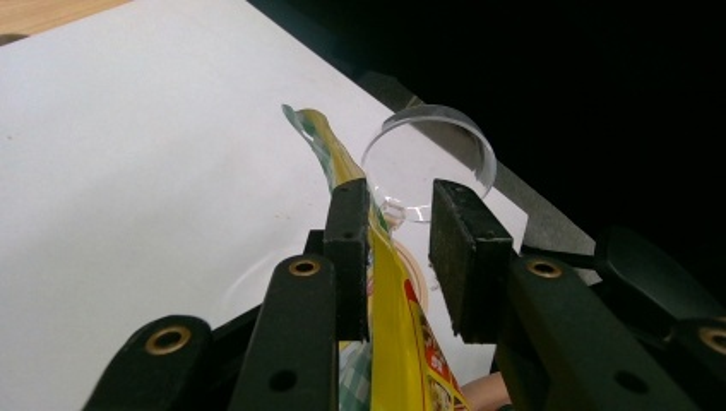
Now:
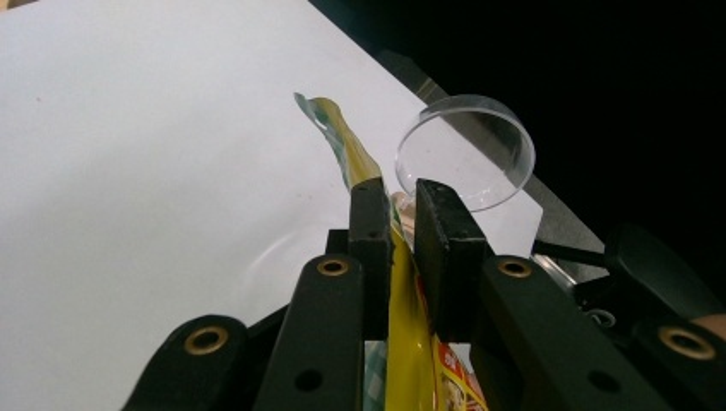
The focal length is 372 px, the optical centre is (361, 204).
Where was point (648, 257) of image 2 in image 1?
[637, 259]
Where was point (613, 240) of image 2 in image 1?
[601, 244]
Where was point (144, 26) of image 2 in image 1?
[119, 59]
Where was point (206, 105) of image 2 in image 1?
[181, 132]
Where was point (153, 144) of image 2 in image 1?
[127, 174]
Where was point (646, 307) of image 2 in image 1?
[640, 310]
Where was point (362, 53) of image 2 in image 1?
[338, 74]
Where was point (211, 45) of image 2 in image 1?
[186, 74]
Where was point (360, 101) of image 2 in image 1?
[338, 121]
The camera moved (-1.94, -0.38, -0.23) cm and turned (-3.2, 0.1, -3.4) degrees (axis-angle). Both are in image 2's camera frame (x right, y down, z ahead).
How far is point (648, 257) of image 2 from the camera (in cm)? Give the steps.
Match in image 1: (637, 259)
Lens distortion: small
Without the rotation = (637, 259) rotated by (3.2, -0.1, 3.4) degrees = (631, 254)
Parallax in x = 631 - 648 = -17 px
Pixels from centre = 631 - 361 = 270 px
Depth = (focal length * move right - pixels from centre * move ahead) / parallax = (372 * (-1.94) - 270 * (-0.23)) / (-17) = (-721.68 - (-62.1)) / (-17) = -659.58 / (-17) = 38.8 cm
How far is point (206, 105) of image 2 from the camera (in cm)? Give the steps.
Match in image 1: (181, 132)
Lens distortion: small
Without the rotation = (181, 132) rotated by (3.2, -0.1, 3.4) degrees = (183, 99)
Parallax in x = 183 - 206 = -23 px
Pixels from centre = 183 - 361 = -178 px
Depth = (focal length * move right - pixels from centre * move ahead) / parallax = (372 * (-1.94) - (-178) * (-0.23)) / (-23) = (-721.68 - 40.94) / (-23) = -762.62 / (-23) = 33.2 cm
